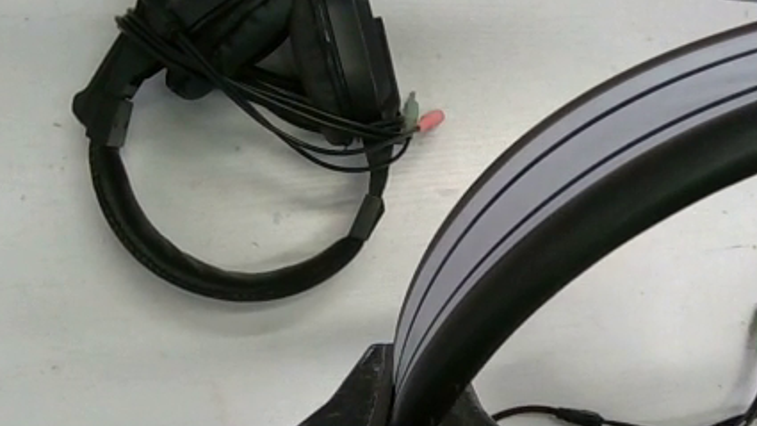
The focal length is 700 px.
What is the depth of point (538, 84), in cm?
43.9
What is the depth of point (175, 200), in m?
0.390
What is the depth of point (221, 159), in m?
0.396
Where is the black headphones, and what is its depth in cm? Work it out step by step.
Position in the image: (225, 9)
Edge pixels: (96, 196), (388, 50)
Span in pixels = √((388 - 96)² + (196 - 50)²) = 326 px
Actual span ≈ 16.4 cm
Distance from the camera = focal length · actual span / span in pixels = 700 · 16.4 / 326 = 35.2 cm
